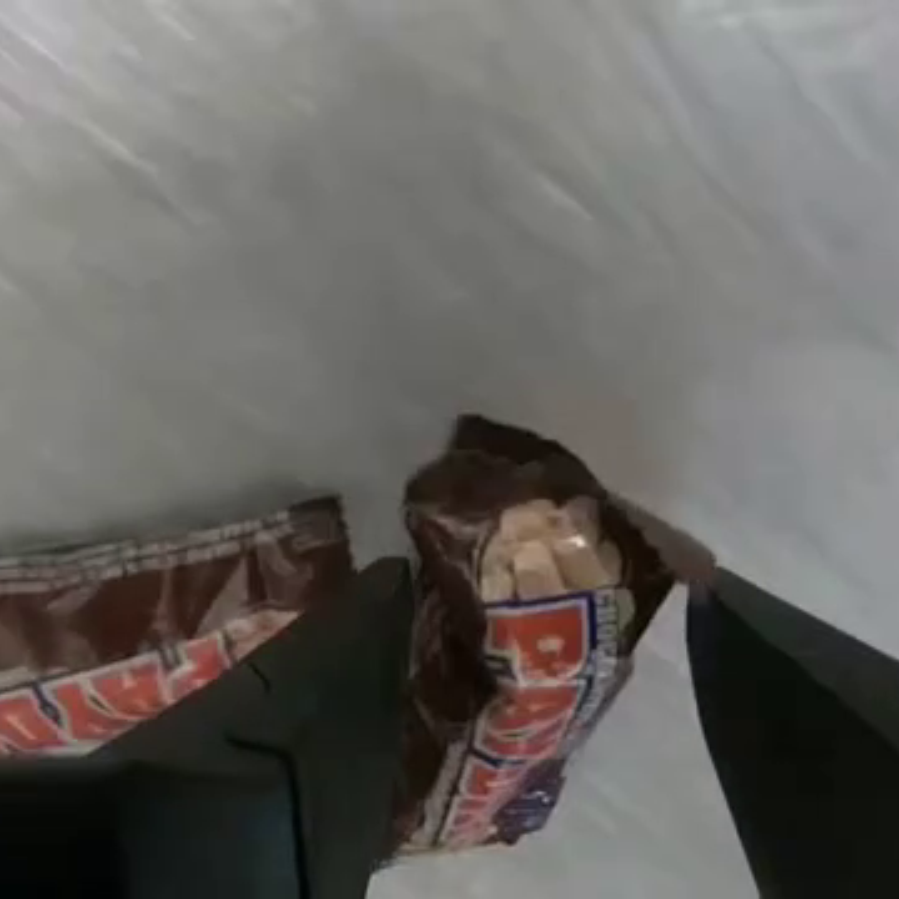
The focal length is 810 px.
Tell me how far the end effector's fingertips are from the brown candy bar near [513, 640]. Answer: 1.5 cm
